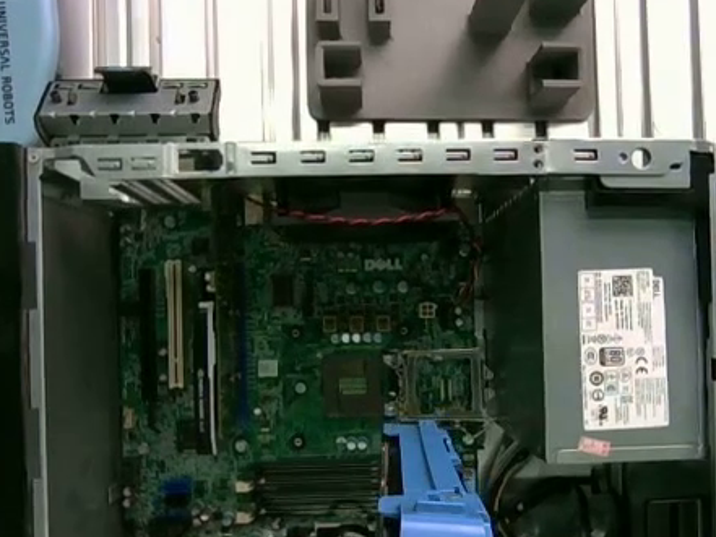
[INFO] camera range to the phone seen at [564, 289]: Not in the image.
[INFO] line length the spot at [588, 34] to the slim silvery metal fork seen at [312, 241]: No slim silvery metal fork visible.
